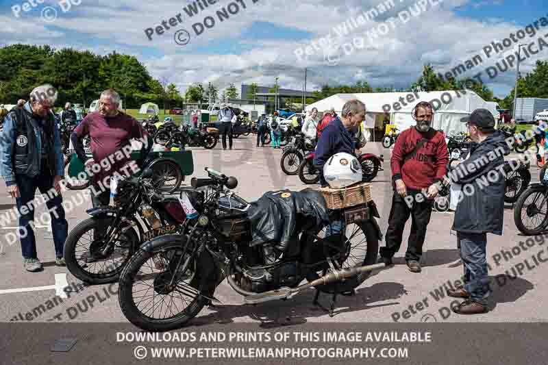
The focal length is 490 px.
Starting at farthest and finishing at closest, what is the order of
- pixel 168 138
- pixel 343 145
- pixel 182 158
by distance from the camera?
pixel 168 138 > pixel 182 158 > pixel 343 145

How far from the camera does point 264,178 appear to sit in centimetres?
1260

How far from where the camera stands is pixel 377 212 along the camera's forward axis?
471cm

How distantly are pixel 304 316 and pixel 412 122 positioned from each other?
25.8m

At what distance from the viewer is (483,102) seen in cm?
2911

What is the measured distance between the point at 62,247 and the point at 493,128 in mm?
4639

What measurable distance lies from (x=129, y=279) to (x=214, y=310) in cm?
98

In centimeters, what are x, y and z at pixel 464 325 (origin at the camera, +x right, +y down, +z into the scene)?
(161, 121, 412)

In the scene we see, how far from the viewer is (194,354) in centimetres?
356

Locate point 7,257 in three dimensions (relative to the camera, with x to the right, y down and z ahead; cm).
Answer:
(-315, 89, 577)

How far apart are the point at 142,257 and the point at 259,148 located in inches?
753

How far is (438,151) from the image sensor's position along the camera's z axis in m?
5.45

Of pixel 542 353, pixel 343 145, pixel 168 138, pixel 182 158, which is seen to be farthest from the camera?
pixel 168 138

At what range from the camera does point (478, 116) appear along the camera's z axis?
4312 mm

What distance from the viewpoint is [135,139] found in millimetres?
5660

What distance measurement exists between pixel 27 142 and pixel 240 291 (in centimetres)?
287

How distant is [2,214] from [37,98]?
3908 mm

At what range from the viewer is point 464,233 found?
4398mm

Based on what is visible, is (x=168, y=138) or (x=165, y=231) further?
(x=168, y=138)

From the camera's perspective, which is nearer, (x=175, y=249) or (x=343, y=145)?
(x=175, y=249)

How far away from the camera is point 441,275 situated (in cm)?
544

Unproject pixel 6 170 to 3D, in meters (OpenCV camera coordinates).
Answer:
(-2.76, -0.12, 5.04)

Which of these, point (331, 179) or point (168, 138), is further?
point (168, 138)
